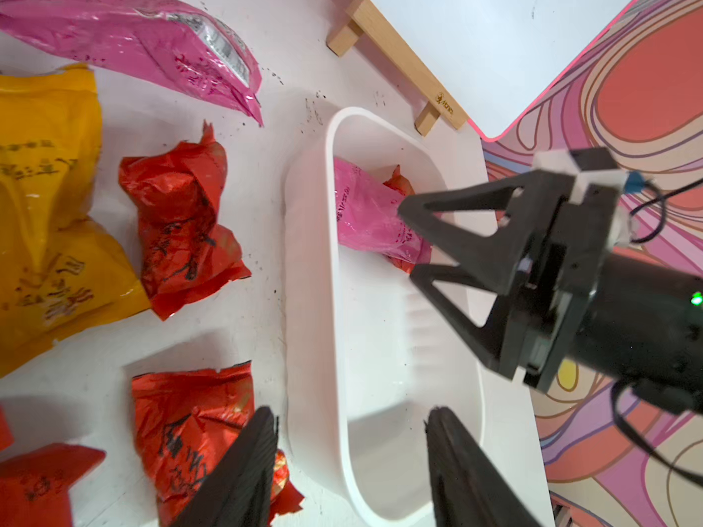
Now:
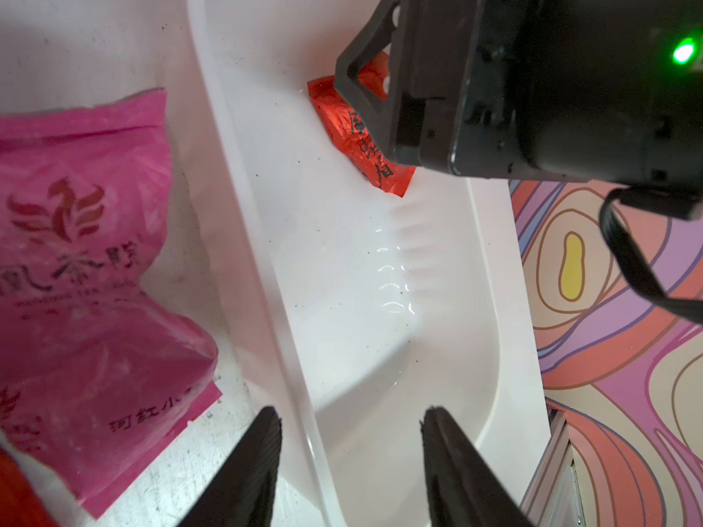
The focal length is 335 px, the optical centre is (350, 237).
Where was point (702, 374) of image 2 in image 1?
[690, 468]
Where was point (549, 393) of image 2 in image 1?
[553, 487]
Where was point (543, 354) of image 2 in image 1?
[545, 445]
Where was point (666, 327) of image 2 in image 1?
[652, 420]
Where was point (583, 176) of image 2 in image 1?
moved
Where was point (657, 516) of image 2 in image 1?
out of view
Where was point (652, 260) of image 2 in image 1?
hidden
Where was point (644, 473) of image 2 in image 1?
out of view
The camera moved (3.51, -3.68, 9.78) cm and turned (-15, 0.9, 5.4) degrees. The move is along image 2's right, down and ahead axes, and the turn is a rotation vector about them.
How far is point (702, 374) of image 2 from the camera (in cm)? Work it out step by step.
Match in image 1: (690, 468)
Lens distortion: small, but non-square pixels can throw off triangulation
Estimated depth ~ 40.6 cm
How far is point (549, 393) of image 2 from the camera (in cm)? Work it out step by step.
Match in image 1: (553, 487)
Lens distortion: small, but non-square pixels can throw off triangulation
Estimated depth ~ 53.1 cm
